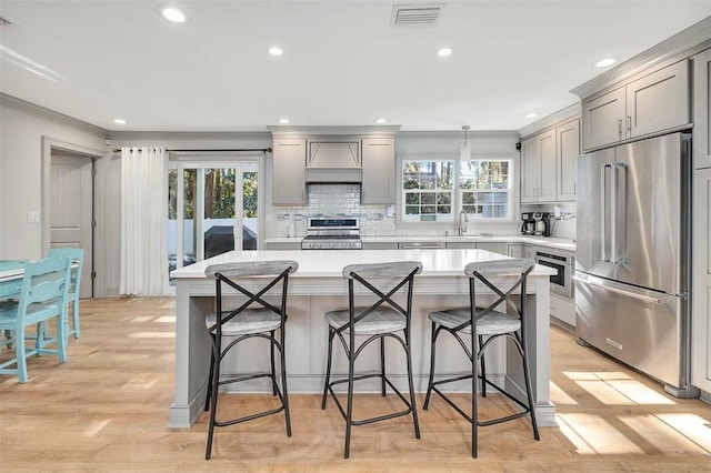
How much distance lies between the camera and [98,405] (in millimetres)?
2277

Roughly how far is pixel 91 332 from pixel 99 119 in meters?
2.73

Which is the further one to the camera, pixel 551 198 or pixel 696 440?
pixel 551 198

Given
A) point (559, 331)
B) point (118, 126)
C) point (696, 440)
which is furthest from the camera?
point (118, 126)

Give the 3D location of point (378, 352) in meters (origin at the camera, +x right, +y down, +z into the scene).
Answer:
(0.16, 0.79, 2.41)

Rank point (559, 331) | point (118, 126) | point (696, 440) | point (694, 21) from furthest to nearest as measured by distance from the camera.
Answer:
1. point (118, 126)
2. point (559, 331)
3. point (694, 21)
4. point (696, 440)

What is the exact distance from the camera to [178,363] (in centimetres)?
203

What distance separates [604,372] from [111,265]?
245 inches

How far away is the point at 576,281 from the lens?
3.35 metres

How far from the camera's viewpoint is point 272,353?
7.13 ft

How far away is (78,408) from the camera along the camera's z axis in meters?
2.25

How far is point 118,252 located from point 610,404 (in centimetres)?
607

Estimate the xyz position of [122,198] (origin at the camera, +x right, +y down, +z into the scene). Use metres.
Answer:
(-3.41, -0.56, 5.19)

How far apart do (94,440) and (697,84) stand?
13.9 feet

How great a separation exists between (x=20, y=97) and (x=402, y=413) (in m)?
4.88

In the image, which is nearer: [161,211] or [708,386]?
[708,386]

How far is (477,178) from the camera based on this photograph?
538 cm

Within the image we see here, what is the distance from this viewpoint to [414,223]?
5.34 m

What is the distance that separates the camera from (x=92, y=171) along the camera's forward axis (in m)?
5.25

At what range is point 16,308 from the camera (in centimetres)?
279

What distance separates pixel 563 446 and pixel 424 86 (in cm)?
299

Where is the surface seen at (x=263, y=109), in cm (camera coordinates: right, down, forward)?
(-107, -148, 412)

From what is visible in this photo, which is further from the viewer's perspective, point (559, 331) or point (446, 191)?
point (446, 191)
